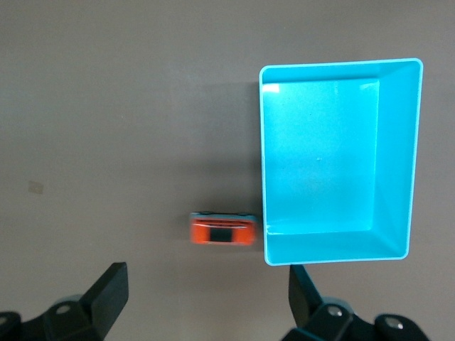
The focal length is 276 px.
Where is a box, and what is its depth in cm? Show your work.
Pixel: (394, 164)
Edge pixels: (262, 164), (415, 159)
Span in the image = √((415 − 262)² + (164 − 159)²) = 153 px
Real span ≈ 25.1 cm
Depth = focal length × real span / span in the image = 276 × 25.1 / 153 = 45.3 cm
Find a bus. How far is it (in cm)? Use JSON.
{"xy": [223, 229], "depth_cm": 47.2}
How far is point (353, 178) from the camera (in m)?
0.532
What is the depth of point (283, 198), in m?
0.540
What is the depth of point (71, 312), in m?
0.105
